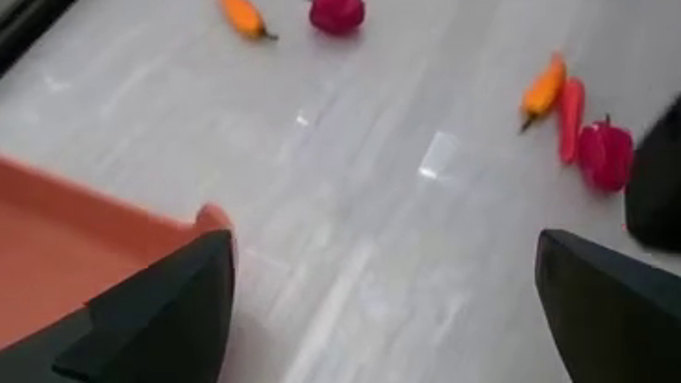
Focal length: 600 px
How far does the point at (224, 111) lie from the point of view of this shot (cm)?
Around 36.4 centimetres.
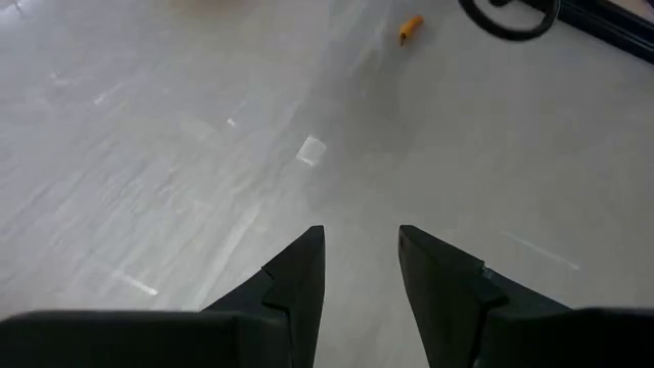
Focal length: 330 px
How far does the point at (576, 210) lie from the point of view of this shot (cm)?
Around 33.0 centimetres.
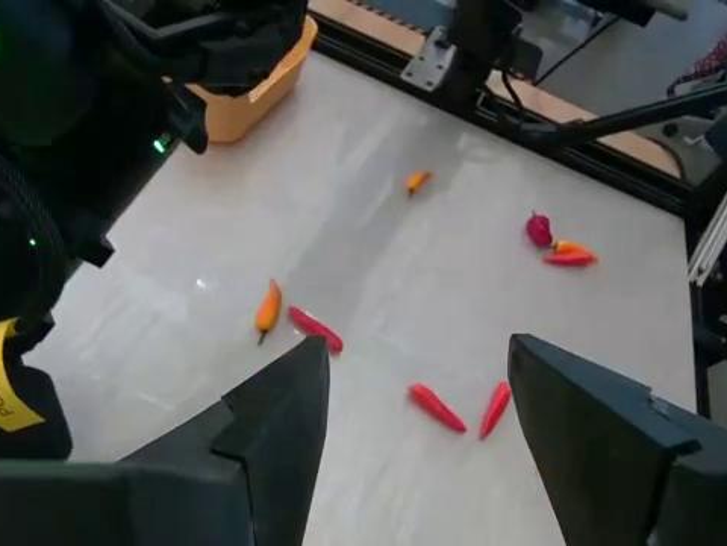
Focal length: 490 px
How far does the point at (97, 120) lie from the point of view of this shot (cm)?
Around 19.0 centimetres.
